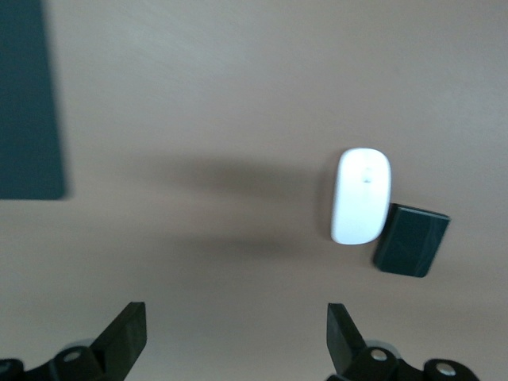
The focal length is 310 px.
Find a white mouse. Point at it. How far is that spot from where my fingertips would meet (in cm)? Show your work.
Where the fingertips would meet: at (237, 310), depth ~ 16.4 cm
White mouse: at (363, 174), depth ~ 33.3 cm
Ahead = object depth - fingertip depth = 33.3 - 16.4 = 16.9 cm
Right of the fingertips ~ 12.7 cm
Down from the fingertips ~ -8.4 cm
Straight-line distance = sqrt(ahead**2 + right**2 + down**2) = sqrt(16.9**2 + 12.7**2 + (-8.4)**2) = 22.7 cm
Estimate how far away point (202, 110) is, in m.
0.31
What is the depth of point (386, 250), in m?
0.37
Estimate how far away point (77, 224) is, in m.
0.33
